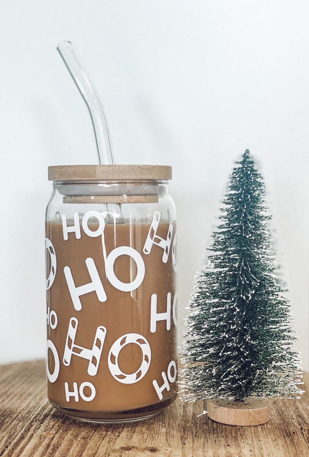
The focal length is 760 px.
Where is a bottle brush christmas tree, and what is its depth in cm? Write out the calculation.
Pixel: (240, 307)
Edge pixels: (238, 398), (247, 150)
Size in pixels = √((247 - 238)² + (398 - 150)²) = 248 px
Actual size ≈ 14.1 cm
Depth = focal length × actual size / size in pixels = 760 × 14.1 / 248 = 43.2 cm
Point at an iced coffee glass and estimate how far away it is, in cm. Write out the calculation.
Pixel: (111, 291)
Edge pixels: (109, 165), (111, 421)
Size in pixels = √((111 - 109)² + (421 - 165)²) = 256 px
Actual size ≈ 14.2 cm
Depth = focal length × actual size / size in pixels = 760 × 14.2 / 256 = 42.2 cm
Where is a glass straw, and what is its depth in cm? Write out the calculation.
Pixel: (90, 103)
Edge pixels: (65, 41), (113, 162)
Size in pixels = √((113 - 65)² + (162 - 41)²) = 130 px
Actual size ≈ 7.7 cm
Depth = focal length × actual size / size in pixels = 760 × 7.7 / 130 = 45.0 cm
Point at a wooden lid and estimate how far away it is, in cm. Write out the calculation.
Pixel: (109, 172)
Edge pixels: (48, 173), (171, 171)
Size in pixels = √((171 - 48)² + (173 - 171)²) = 123 px
Actual size ≈ 6.7 cm
Depth = focal length × actual size / size in pixels = 760 × 6.7 / 123 = 41.4 cm
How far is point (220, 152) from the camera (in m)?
0.54
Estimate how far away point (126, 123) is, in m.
0.54
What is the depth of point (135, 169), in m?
0.41
